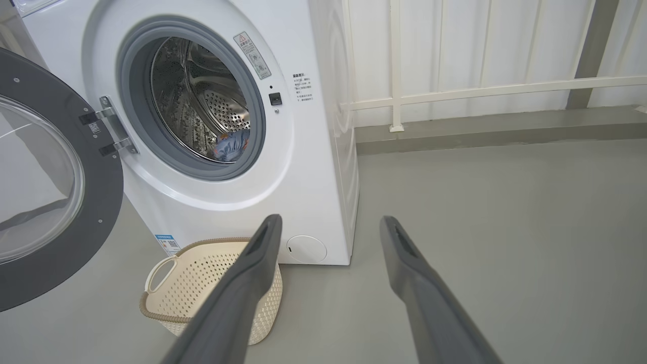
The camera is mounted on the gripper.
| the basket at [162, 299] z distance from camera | 0.533 meters |
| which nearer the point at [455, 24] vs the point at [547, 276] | The point at [547, 276] |
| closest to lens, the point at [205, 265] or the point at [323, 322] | The point at [323, 322] |
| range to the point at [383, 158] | 1.133 meters |
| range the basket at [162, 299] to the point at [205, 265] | 0.120 meters |
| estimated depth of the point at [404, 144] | 1.093 meters |
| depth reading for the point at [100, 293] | 0.702 meters |
